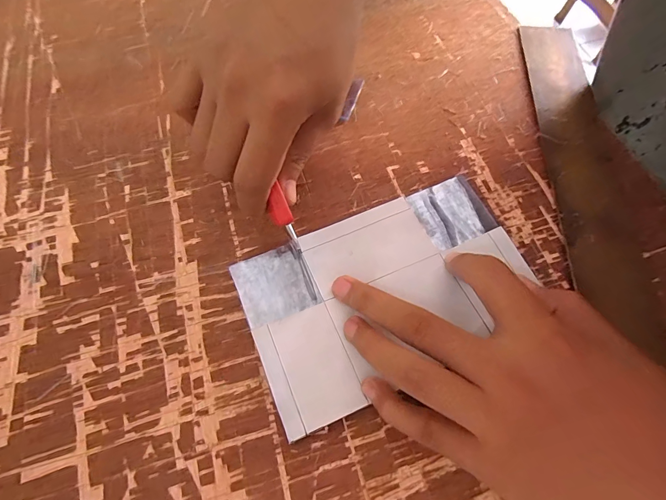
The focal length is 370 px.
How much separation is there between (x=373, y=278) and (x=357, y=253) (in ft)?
0.064

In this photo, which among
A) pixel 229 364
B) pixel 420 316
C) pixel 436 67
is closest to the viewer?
pixel 420 316

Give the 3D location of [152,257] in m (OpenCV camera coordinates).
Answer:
(-0.119, 0.004, 0.238)

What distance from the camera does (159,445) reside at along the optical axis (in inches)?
7.71

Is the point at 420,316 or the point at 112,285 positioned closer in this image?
the point at 420,316

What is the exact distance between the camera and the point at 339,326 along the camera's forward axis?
0.706 ft

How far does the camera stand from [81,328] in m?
0.220

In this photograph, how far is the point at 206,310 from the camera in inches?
8.86

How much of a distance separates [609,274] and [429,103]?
176 millimetres

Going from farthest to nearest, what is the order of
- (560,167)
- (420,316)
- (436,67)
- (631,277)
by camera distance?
(436,67) > (560,167) > (631,277) > (420,316)

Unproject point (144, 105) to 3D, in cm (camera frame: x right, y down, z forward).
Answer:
(-15.7, -11.9, 29.3)

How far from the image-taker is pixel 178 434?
19.8 cm

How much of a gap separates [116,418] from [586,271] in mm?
294

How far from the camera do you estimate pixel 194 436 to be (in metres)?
0.198

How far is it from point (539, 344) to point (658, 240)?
0.162 m

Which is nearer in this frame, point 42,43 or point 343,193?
point 343,193

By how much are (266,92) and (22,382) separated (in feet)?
0.700

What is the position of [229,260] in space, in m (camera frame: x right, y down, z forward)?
(-0.068, 0.007, 0.238)

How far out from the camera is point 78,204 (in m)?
0.254

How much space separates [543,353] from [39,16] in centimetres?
50.1

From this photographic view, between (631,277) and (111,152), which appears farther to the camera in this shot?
(111,152)

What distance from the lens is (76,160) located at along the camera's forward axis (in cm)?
27.1

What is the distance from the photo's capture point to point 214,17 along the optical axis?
33.6 cm
